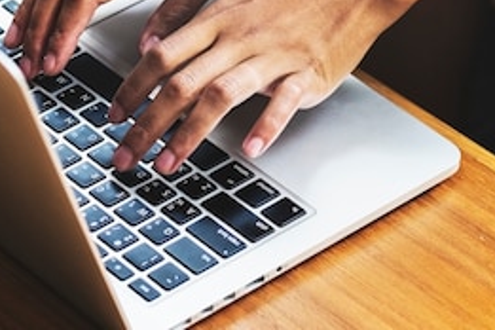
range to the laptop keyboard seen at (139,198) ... 128 centimeters
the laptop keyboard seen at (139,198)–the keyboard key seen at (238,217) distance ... 5 centimeters
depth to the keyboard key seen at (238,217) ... 127 centimeters
